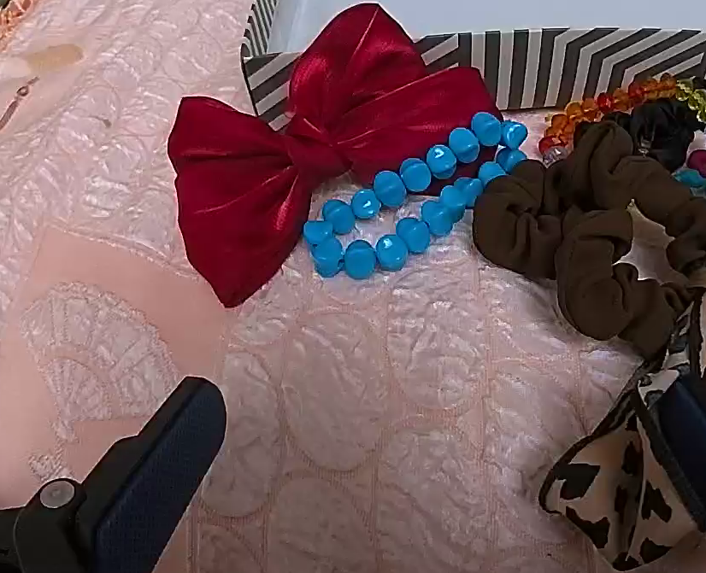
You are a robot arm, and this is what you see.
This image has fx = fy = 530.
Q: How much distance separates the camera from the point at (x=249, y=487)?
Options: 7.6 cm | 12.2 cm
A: 12.2 cm
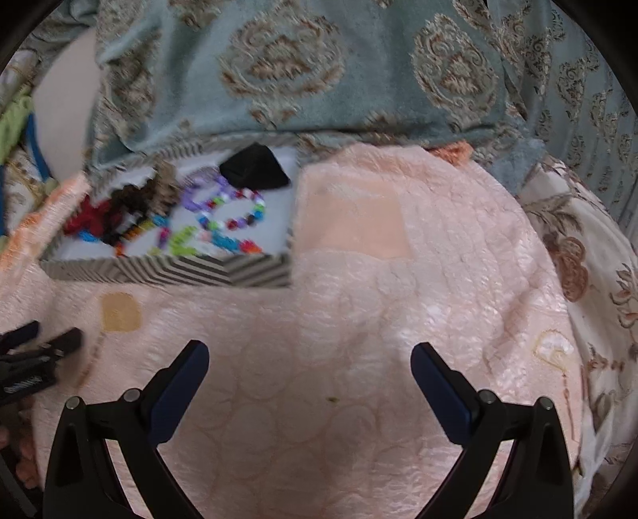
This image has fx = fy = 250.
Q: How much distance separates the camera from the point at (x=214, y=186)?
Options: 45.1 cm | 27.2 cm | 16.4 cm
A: 27.2 cm
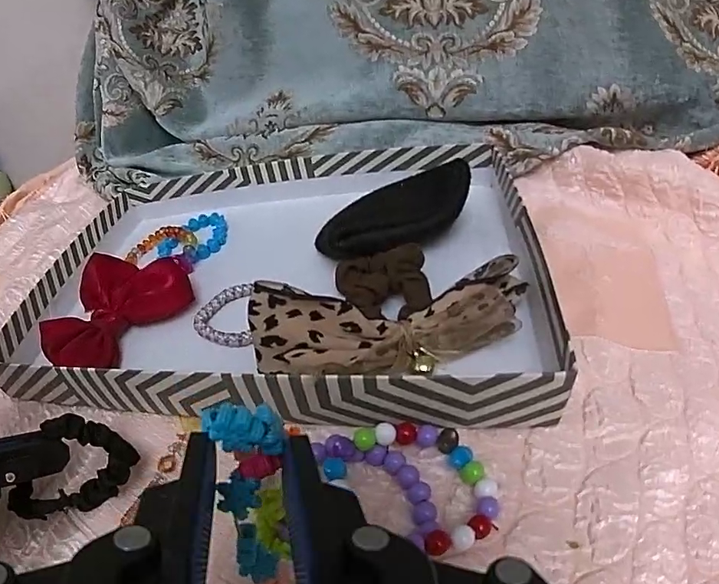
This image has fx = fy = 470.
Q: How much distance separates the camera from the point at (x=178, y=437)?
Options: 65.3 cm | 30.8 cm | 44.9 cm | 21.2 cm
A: 21.2 cm
